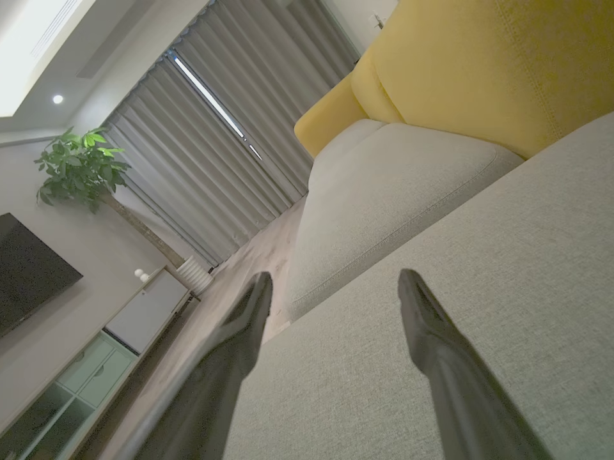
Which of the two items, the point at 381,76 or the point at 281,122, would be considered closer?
the point at 381,76

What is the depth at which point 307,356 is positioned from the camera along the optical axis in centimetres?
36.0

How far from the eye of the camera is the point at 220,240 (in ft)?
13.383

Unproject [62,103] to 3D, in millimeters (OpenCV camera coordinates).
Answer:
(-2469, -1280, 3395)

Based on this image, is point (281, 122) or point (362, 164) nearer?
point (362, 164)

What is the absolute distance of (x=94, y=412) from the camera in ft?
6.086

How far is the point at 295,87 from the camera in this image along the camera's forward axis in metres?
3.456

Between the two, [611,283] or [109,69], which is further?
[109,69]

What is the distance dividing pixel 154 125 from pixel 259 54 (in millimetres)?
1395

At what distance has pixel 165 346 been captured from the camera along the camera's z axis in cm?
269.4

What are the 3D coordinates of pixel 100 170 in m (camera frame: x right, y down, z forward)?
(-1.919, -0.547, 3.107)

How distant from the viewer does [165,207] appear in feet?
13.096

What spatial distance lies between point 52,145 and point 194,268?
1.658 metres

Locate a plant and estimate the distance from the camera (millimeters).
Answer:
(82, 168), 3005 millimeters

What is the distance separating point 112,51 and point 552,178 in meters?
4.131

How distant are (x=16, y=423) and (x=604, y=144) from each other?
2.544 meters

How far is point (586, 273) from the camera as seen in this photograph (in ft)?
0.667

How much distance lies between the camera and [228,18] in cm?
331.6
